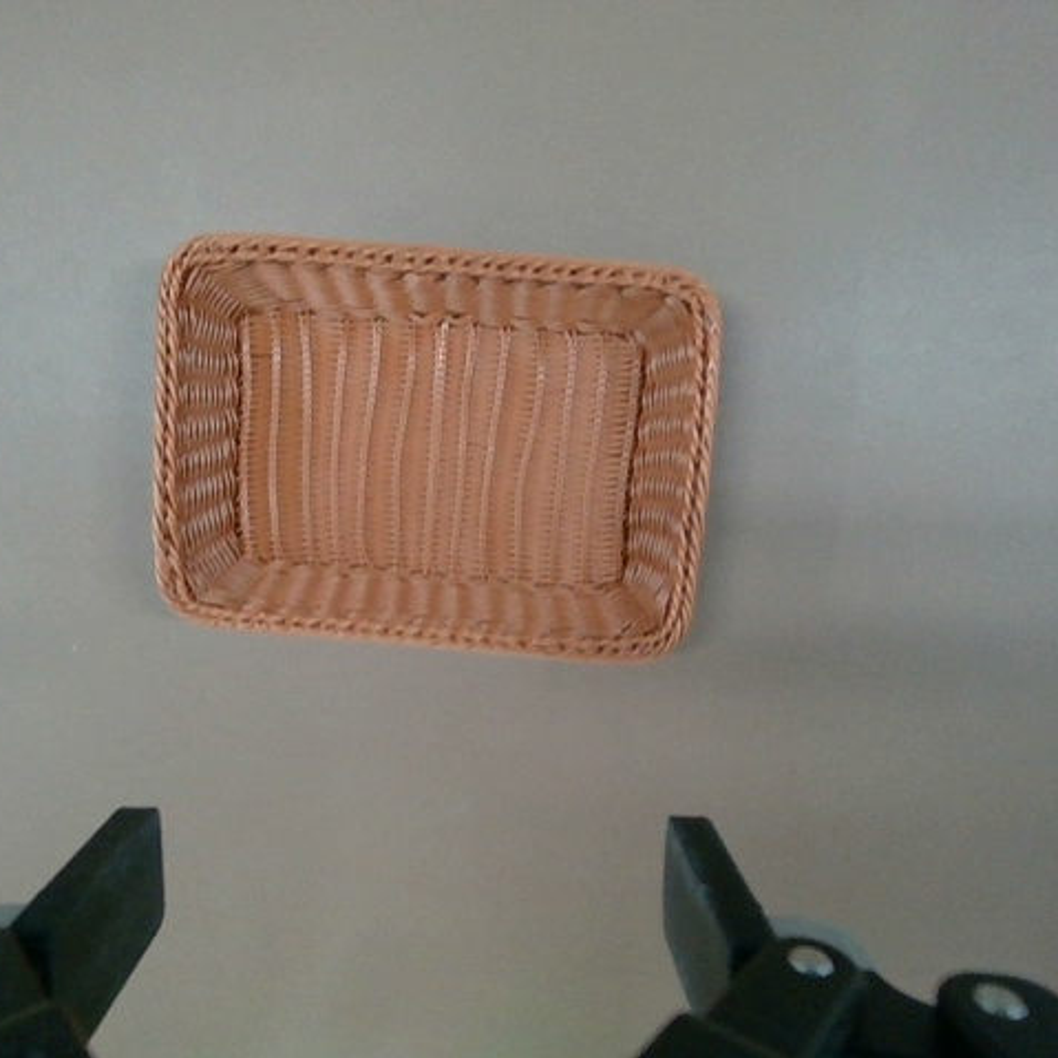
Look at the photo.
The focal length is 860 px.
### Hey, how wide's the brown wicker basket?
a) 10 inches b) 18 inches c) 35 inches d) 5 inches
a

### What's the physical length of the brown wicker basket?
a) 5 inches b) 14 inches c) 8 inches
b

